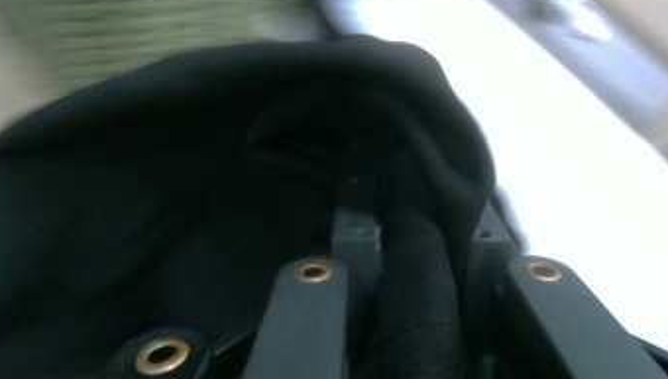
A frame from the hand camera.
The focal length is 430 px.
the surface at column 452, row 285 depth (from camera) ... 7.6 cm.
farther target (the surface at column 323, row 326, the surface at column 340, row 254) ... The surface at column 340, row 254.
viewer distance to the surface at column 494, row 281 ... 7.2 cm.
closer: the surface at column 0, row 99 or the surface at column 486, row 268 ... The surface at column 486, row 268.
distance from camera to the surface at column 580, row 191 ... 36.6 cm.
